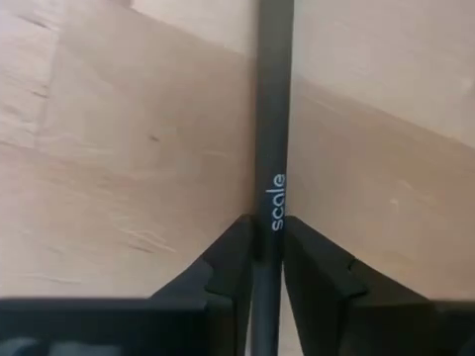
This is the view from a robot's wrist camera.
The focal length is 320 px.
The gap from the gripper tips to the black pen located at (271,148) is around 3.3 centimeters.
